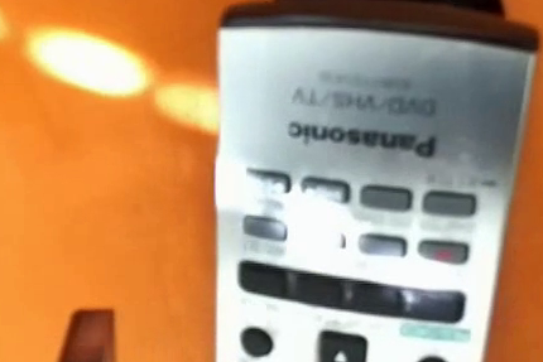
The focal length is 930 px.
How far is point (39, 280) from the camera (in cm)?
20.9
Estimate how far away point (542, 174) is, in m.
0.198
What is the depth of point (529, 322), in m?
0.211
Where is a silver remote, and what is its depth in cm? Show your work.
Pixel: (373, 86)
Edges: (218, 272), (497, 279)
Size in pixels = √((497 − 218)² + (279 − 272)²) = 279 px
Physical size ≈ 4.8 cm
Distance from the camera = focal length × physical size / size in pixels = 930 × 4.8 / 279 = 16.0 cm
